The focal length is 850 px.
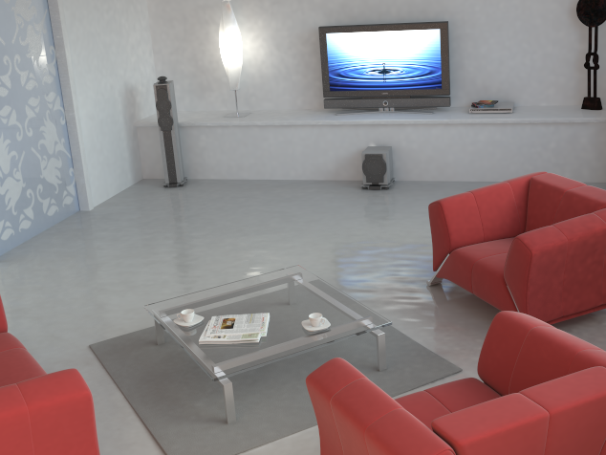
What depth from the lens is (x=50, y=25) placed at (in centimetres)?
797

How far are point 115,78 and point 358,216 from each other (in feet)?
10.3

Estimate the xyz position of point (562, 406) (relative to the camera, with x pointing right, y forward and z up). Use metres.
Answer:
(0.93, 3.05, -0.64)

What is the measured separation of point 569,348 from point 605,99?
219 inches

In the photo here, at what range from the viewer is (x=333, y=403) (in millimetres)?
3400

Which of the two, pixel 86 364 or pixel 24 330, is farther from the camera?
pixel 24 330

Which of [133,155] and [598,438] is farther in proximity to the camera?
[133,155]

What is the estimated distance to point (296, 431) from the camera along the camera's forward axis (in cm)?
440

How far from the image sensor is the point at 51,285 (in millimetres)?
6666

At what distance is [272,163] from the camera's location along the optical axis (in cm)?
908

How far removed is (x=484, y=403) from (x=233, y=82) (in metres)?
6.61

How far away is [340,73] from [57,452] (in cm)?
596

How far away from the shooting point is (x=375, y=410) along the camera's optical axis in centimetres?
321

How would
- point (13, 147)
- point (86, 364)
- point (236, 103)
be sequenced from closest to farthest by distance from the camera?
point (86, 364), point (13, 147), point (236, 103)

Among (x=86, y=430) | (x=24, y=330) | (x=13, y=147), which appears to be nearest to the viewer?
(x=86, y=430)

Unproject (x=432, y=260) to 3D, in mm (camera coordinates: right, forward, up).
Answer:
(1000, 6521, -254)

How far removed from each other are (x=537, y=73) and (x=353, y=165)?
2120mm

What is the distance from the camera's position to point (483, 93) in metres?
8.77

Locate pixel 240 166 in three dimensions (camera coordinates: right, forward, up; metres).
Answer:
(-0.68, 9.20, 0.66)

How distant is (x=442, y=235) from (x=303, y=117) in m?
3.62

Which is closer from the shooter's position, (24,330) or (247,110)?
(24,330)

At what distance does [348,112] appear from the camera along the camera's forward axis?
8.97 meters

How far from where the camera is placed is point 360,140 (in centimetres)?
870
